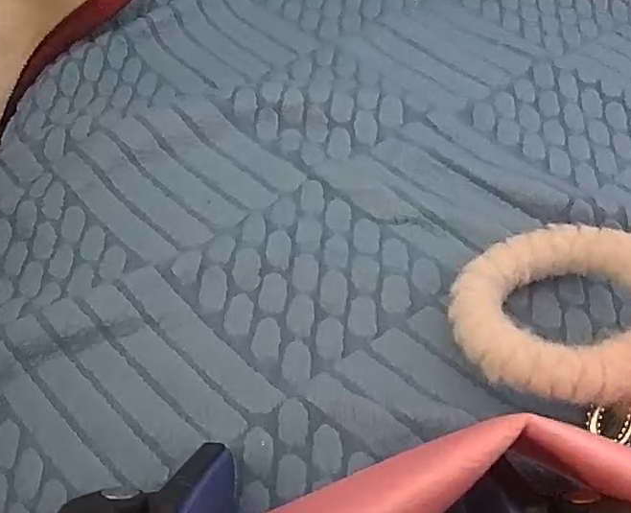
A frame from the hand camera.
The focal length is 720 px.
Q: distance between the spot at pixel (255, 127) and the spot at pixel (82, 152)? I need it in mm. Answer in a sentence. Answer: In the real scene, the spot at pixel (255, 127) and the spot at pixel (82, 152) are separated by 60 mm, point to point.
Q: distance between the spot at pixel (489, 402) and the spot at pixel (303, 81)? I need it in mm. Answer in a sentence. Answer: Going straight from the spot at pixel (489, 402) to the spot at pixel (303, 81) covers 135 mm.
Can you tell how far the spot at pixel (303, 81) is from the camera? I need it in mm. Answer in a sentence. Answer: The depth at the spot at pixel (303, 81) is 252 mm.
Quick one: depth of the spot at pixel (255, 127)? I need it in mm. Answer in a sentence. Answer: Looking through the camera, the spot at pixel (255, 127) is about 240 mm away.
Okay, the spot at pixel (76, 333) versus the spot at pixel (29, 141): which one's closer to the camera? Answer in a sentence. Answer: For the spot at pixel (76, 333) versus the spot at pixel (29, 141), closer to the camera is the spot at pixel (76, 333).
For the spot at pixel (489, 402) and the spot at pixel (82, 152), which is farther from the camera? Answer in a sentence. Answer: Out of the spot at pixel (489, 402) and the spot at pixel (82, 152), the one further from the camera is the spot at pixel (82, 152).
